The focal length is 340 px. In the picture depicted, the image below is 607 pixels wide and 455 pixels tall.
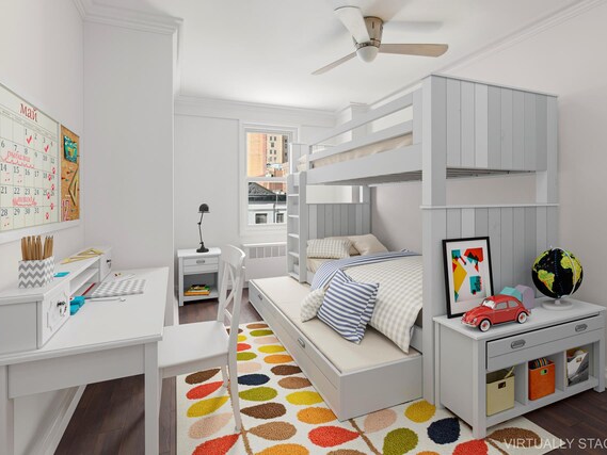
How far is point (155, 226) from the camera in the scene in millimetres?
2644

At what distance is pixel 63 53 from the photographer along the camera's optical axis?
2.03 m

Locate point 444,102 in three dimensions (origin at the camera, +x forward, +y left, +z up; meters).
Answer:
(1.87, -0.77, 0.68)

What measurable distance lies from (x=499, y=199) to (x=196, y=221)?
352cm

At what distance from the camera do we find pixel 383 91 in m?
4.34

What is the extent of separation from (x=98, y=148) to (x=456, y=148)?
2.43m

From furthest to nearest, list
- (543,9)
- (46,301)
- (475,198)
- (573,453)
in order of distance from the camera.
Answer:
(475,198), (543,9), (573,453), (46,301)

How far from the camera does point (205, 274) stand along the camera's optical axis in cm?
454

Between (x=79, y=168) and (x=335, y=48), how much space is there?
2.37m

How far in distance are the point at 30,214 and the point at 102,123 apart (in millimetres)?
1220

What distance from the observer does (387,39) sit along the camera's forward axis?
2.99 meters

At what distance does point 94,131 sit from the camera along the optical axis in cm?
246

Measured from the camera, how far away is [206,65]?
348 centimetres

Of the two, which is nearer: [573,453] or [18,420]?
[18,420]

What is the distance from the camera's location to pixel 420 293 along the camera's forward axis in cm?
215

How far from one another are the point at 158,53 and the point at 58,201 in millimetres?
1425

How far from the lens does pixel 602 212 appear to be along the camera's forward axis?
2.26 meters

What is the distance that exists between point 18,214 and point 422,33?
306cm

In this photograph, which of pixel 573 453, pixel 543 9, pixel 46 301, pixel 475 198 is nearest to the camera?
pixel 46 301

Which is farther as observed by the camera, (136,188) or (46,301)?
(136,188)

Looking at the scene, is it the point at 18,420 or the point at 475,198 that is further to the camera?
the point at 475,198

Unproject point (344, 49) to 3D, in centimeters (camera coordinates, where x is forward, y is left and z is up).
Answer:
(320, -38, 167)

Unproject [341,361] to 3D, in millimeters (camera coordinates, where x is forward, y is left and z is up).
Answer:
(1896, -212, -746)
